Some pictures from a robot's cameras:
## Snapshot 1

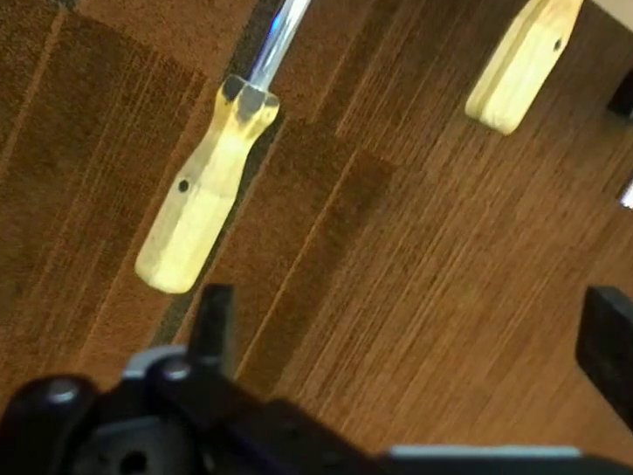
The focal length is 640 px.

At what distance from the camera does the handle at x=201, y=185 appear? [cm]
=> about 33.3 cm
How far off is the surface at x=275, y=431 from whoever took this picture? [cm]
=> about 9.1 cm
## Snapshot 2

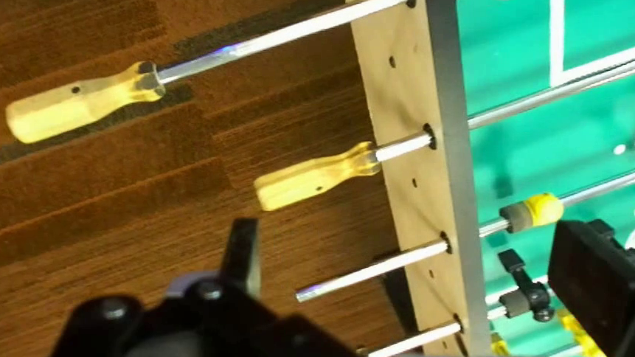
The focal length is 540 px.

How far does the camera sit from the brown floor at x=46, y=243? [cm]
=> about 143.1 cm
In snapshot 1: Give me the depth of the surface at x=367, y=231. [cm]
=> about 141.4 cm
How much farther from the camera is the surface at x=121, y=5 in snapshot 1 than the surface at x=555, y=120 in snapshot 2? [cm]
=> 33.3 cm
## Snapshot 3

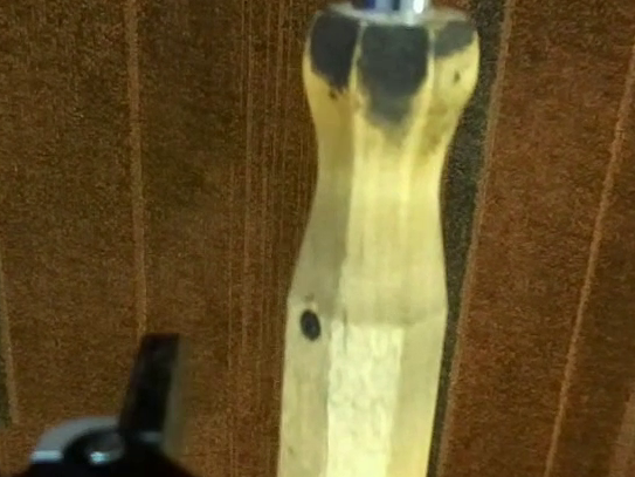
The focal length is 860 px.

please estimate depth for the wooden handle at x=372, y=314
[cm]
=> about 17.0 cm
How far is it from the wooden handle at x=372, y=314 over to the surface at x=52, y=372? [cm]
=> about 103.2 cm
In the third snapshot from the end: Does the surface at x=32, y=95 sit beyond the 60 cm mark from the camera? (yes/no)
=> yes
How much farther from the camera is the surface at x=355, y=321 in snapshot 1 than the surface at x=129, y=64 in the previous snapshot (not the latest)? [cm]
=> 26.3 cm
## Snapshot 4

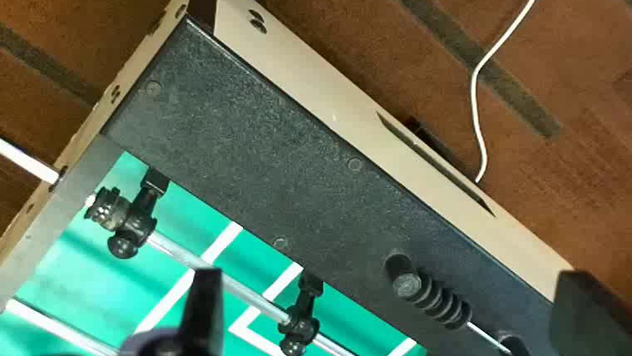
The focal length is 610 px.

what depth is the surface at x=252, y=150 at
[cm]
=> about 53.2 cm
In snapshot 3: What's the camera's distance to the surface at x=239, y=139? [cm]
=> about 104.1 cm
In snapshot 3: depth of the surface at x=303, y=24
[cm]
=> about 100.1 cm
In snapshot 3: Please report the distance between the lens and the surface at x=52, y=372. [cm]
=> about 112.1 cm
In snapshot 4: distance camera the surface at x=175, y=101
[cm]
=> about 50.1 cm
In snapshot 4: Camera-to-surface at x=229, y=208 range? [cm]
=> about 55.6 cm
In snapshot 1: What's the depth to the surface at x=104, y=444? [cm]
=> about 10.8 cm
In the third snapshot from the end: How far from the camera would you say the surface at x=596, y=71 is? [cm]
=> about 68.3 cm
